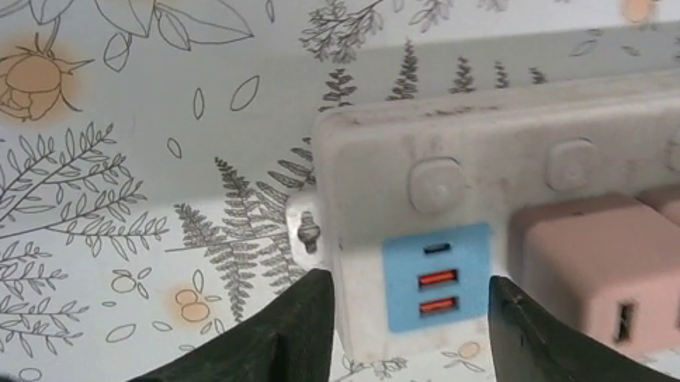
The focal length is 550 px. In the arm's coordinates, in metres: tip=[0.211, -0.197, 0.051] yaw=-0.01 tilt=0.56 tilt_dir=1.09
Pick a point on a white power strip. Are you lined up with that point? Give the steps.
White power strip: pixel (420, 179)
Going straight down, the gripper lands at: (396, 262)
Error right in the picture ≈ 0.007 m
Error up in the picture ≈ 0.026 m
Picture right, in the arm's axes = (cos(yaw), sin(yaw)) = (cos(-0.01), sin(-0.01)) = (1.000, -0.010)
Picture up, in the arm's axes = (-sin(yaw), cos(yaw)) = (0.010, 1.000)
Move = error right × picture right + error up × picture up = 0.007 × (1.000, -0.010) + 0.026 × (0.010, 1.000) = (0.007, 0.026) m
Target = tip + move = (0.211, -0.197) + (0.007, 0.026) = (0.218, -0.171) m
Length of the move = √(0.007² + 0.026²) = 0.027 m
Lined up (within 0.02 m)? 0.027 ≥ 0.02, so no
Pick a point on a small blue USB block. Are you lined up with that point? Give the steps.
Small blue USB block: pixel (436, 270)
Going straight down, the gripper lands at: (396, 262)
Error right in the picture ≈ 0.012 m
Error up in the picture ≈ -0.004 m
Picture right, in the arm's axes = (cos(yaw), sin(yaw)) = (cos(-0.01), sin(-0.01)) = (1.000, -0.010)
Picture up, in the arm's axes = (-sin(yaw), cos(yaw)) = (0.010, 1.000)
Move = error right × picture right + error up × picture up = 0.012 × (1.000, -0.010) + (-0.004) × (0.010, 1.000) = (0.012, -0.004) m
Target = tip + move = (0.211, -0.197) + (0.012, -0.004) = (0.223, -0.201) m
Length of the move = √(0.012² + (-0.004)²) = 0.013 m
Lined up (within 0.02 m)? 0.013 < 0.02, so yes
